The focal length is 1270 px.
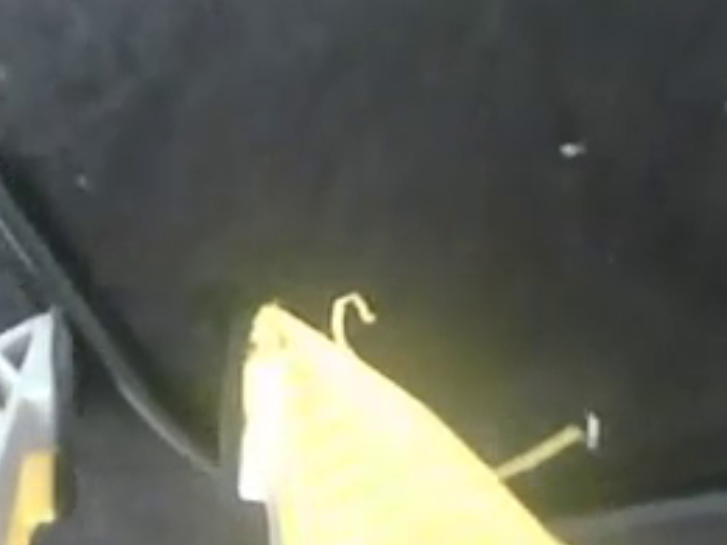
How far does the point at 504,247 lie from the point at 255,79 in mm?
28

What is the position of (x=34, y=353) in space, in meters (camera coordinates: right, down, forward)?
(-0.029, 0.007, 0.111)

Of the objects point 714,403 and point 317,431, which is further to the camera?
point 714,403

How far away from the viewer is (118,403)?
0.395 ft

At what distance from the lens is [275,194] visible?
0.11 metres

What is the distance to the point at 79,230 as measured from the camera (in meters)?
0.11

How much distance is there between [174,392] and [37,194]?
24 mm

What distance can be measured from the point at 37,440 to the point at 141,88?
3.2 centimetres

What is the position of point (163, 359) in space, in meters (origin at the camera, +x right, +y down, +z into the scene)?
(-0.019, 0.008, 0.119)

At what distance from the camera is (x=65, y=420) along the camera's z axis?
0.377 ft

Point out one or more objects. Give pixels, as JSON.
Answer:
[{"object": "black cable", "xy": [71, 286]}]

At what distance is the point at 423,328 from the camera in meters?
0.12

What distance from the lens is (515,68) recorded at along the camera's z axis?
113 mm

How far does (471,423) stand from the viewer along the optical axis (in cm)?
12.7

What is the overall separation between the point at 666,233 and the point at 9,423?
6.2 cm

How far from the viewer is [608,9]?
0.11m

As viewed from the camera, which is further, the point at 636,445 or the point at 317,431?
the point at 636,445
